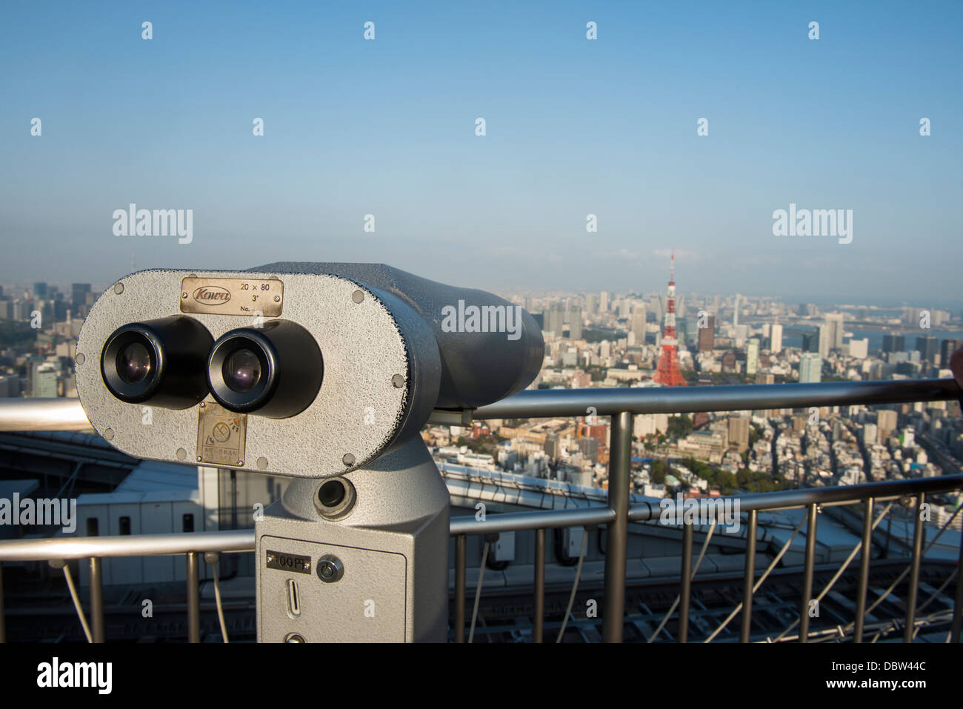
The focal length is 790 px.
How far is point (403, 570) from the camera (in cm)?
73.3
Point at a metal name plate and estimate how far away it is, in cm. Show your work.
Position in the image: (232, 295)
Edge pixels: (181, 295), (283, 298)
Apparent span = √((283 − 181)² + (298 − 295)²) = 102 px
Actual span ≈ 8.5 cm
Depth = focal length × actual span / apparent span = 790 × 8.5 / 102 = 65.8 cm
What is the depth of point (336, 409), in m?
0.63
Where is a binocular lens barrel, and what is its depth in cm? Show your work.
Position in the image: (266, 370)
Edge pixels: (207, 374), (323, 365)
Apparent span = √((323 − 207)² + (374 − 365)²) = 116 px
Actual span ≈ 9.1 cm
Depth = focal length × actual span / apparent span = 790 × 9.1 / 116 = 62.0 cm
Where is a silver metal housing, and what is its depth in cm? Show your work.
Position in the image: (342, 406)
Edge pixels: (76, 371), (437, 379)
Apparent span = √((437 − 76)² + (379 − 371)²) = 361 px
Actual span ≈ 29.2 cm
Depth = focal length × actual span / apparent span = 790 × 29.2 / 361 = 63.9 cm
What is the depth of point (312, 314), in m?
0.63
